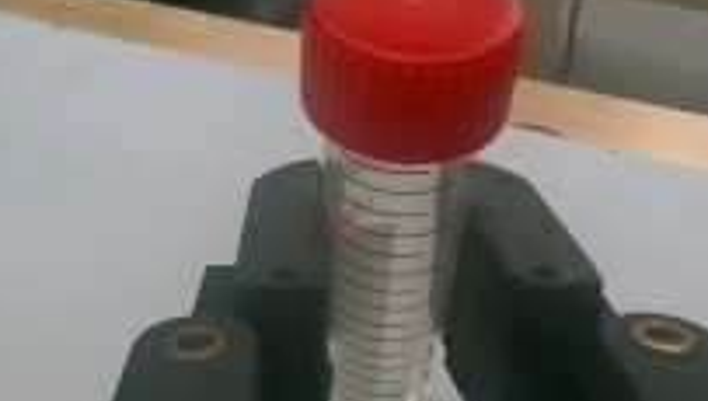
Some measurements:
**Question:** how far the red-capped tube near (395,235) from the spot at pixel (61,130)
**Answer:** roughly 16.5 inches

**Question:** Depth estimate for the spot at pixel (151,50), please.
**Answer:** I'd say 21.3 inches.

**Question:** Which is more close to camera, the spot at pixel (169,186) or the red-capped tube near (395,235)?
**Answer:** The red-capped tube near (395,235), it seems.

